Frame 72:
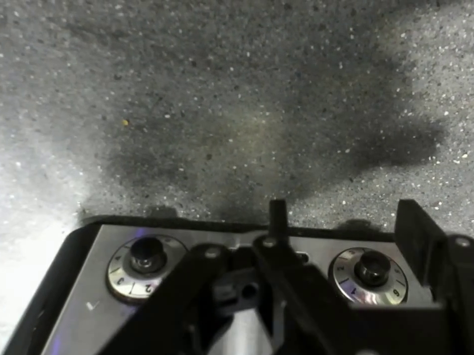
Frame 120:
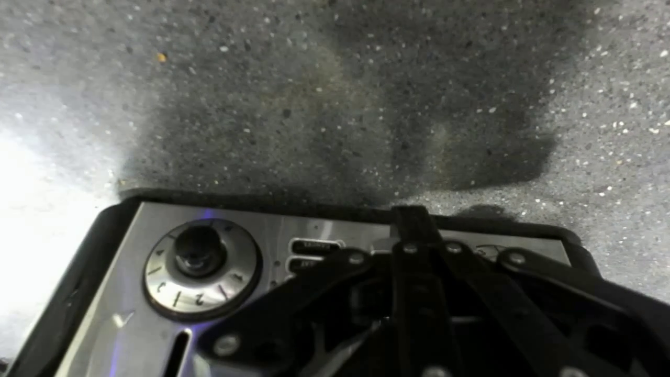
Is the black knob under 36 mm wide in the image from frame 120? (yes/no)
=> Yes.
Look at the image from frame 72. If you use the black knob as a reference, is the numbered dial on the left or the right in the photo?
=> Left.
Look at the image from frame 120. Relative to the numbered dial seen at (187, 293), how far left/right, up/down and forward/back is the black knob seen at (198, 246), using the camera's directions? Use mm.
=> Right: 4 mm, up: 19 mm, forward: 2 mm.
